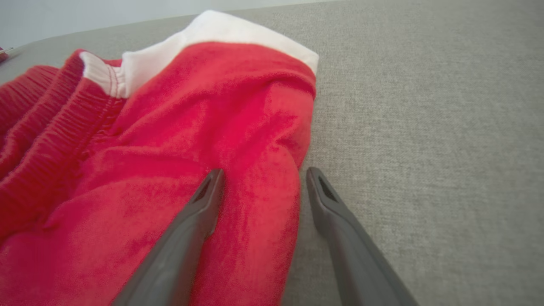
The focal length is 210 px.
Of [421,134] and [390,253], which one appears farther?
[421,134]

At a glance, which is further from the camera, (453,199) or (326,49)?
(326,49)

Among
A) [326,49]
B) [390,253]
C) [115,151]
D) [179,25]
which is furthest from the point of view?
[179,25]

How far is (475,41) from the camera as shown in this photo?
0.148 meters

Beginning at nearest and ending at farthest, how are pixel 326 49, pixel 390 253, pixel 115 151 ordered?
pixel 390 253 < pixel 115 151 < pixel 326 49

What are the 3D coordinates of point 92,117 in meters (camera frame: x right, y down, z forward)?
(-0.099, -0.027, 0.111)

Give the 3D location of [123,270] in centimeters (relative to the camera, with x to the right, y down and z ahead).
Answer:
(-6.0, 4.2, 8.2)

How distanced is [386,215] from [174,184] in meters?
0.099

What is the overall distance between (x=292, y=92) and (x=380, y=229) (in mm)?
76

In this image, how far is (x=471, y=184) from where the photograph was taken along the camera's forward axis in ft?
0.301

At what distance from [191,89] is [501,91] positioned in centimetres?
18.0

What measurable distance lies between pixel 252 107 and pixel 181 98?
0.035 m

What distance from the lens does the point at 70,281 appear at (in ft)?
0.276

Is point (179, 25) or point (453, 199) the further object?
point (179, 25)

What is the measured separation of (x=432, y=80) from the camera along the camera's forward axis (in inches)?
5.11

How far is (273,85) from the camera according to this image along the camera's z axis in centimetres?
10.3

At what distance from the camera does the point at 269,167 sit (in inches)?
3.64

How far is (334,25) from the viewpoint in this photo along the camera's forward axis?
0.192 meters

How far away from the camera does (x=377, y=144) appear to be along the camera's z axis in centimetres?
11.0

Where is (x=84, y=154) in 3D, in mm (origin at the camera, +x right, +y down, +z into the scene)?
(-100, -7, 107)

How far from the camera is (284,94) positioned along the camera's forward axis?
10.2 centimetres

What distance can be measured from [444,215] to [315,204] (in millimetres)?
56

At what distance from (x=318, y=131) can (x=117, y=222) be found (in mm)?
109
